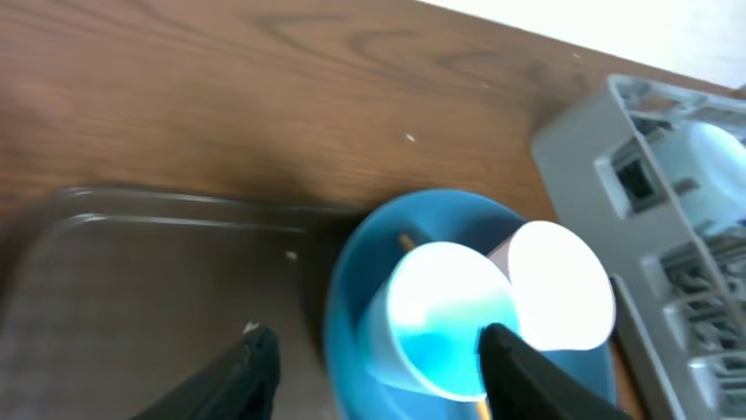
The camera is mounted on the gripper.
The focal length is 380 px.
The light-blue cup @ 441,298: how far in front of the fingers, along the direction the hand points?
approximately 0.111 meters
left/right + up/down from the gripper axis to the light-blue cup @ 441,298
0.040 meters to the right, 0.075 meters down
